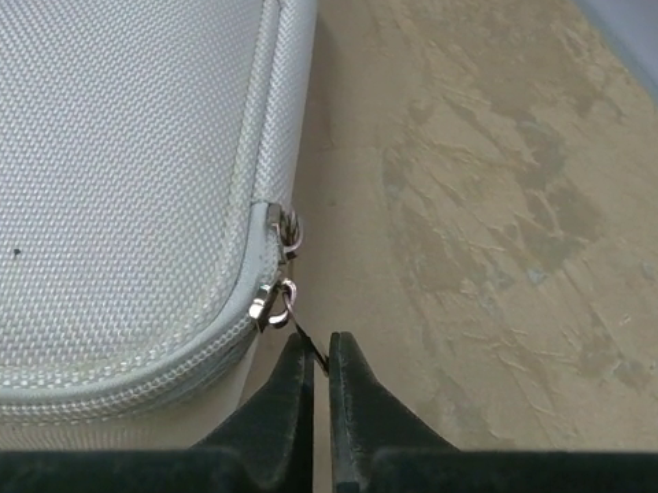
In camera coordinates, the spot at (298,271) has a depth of 22.5 cm.
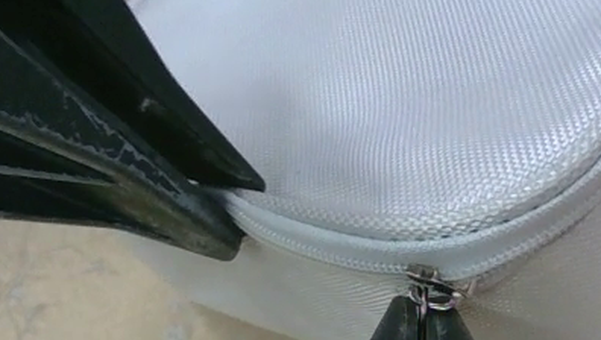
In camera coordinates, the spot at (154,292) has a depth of 32.3 cm.
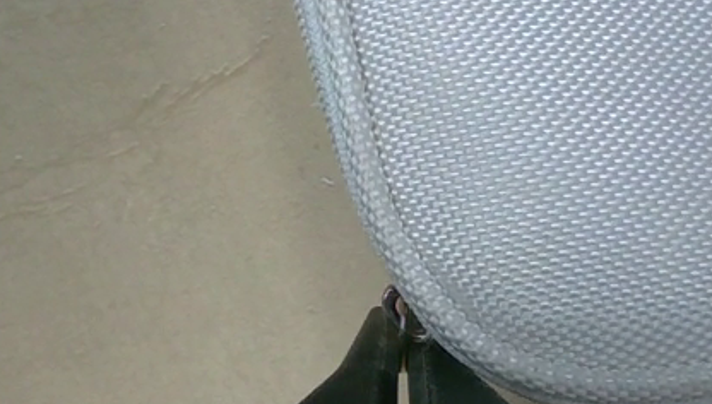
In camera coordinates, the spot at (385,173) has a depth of 11.2 cm.
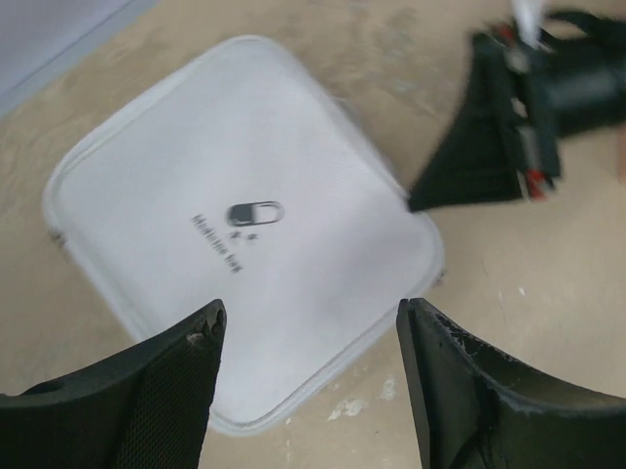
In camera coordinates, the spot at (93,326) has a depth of 41.4 cm.
